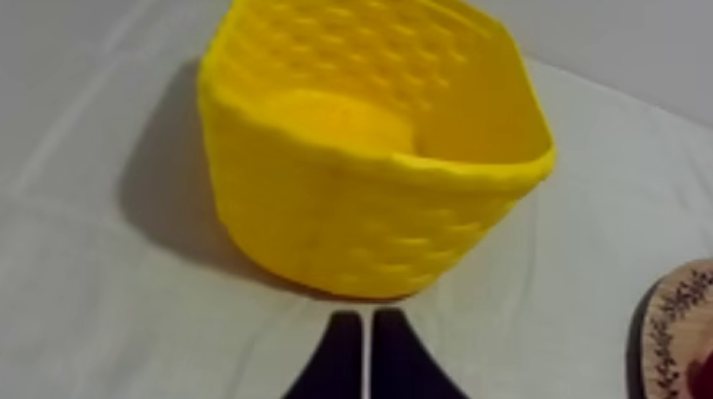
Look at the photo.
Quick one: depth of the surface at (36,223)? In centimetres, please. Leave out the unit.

35.1

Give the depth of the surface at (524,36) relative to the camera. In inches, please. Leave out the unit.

27.6

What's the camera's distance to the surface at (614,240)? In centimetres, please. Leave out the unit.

49.0

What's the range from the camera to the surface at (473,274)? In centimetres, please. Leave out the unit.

41.9

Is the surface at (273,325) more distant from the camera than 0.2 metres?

Yes

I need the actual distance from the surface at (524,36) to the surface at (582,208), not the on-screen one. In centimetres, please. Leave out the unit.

27.2

